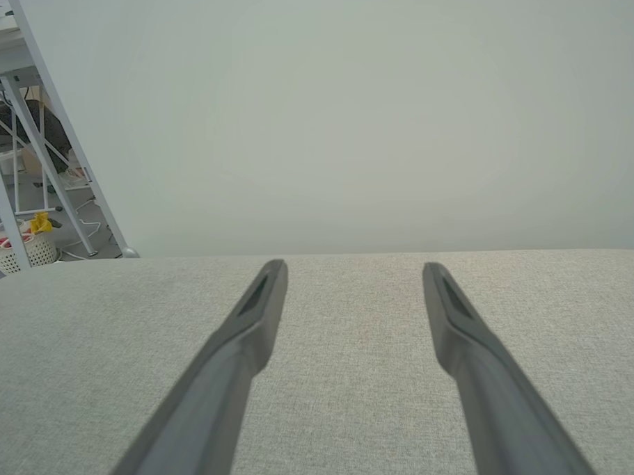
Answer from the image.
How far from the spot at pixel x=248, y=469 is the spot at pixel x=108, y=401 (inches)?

6.0 inches

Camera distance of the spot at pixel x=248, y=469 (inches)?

9.3 inches

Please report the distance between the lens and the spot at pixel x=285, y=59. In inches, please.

22.8 inches

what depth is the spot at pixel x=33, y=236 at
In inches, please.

56.2 inches

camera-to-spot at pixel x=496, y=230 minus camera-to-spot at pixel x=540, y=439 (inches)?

22.2 inches

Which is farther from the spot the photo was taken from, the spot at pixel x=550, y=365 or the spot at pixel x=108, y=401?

the spot at pixel x=108, y=401

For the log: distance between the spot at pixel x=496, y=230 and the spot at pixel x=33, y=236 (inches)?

66.1 inches

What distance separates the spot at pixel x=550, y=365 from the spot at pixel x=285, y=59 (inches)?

22.3 inches

